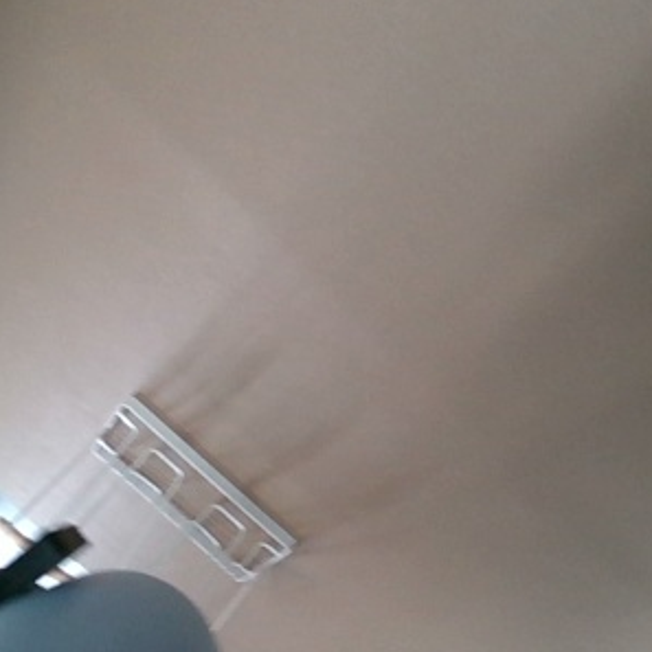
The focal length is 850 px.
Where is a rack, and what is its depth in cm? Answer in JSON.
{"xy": [194, 492], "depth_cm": 94.6}
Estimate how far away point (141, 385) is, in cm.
86.5
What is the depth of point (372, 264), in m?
0.586
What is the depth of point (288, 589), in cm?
97.6
